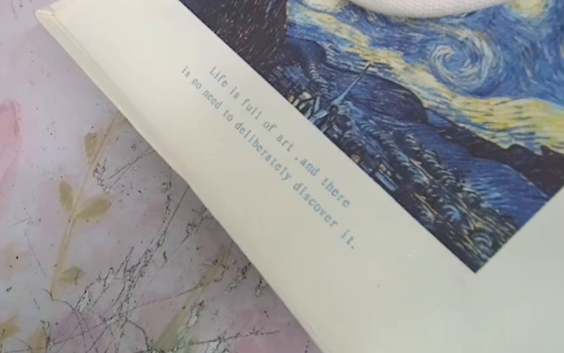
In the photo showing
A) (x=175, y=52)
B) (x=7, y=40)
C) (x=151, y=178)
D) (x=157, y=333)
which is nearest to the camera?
(x=175, y=52)

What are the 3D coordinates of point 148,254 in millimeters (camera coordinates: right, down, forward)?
(-101, 54, 329)

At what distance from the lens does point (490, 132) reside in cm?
21.1

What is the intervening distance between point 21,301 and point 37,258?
3.2 cm

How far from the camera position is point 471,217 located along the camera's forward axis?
20.8cm

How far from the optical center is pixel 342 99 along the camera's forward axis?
0.773 ft

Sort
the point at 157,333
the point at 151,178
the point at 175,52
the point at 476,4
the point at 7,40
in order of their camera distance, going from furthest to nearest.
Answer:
the point at 7,40 > the point at 151,178 > the point at 157,333 > the point at 175,52 > the point at 476,4

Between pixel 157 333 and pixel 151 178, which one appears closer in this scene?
pixel 157 333

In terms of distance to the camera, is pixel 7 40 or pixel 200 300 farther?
pixel 7 40

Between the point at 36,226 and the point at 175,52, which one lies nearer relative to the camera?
the point at 175,52

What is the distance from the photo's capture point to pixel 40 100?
0.36 meters

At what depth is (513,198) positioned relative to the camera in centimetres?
20.7

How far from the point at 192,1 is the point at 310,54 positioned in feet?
0.32

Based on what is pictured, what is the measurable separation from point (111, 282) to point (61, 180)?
9.1 cm

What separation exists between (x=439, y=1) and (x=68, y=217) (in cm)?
28.6

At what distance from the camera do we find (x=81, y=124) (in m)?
0.36

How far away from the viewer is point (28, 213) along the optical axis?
0.34 m

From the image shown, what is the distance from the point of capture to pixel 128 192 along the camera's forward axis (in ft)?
1.12

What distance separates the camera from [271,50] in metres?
0.26

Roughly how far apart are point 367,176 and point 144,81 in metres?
0.16

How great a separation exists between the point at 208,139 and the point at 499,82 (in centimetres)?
14.7

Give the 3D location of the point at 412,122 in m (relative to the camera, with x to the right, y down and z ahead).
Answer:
(0.054, -0.023, 0.220)

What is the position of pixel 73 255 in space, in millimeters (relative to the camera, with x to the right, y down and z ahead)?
(-163, 58, 331)
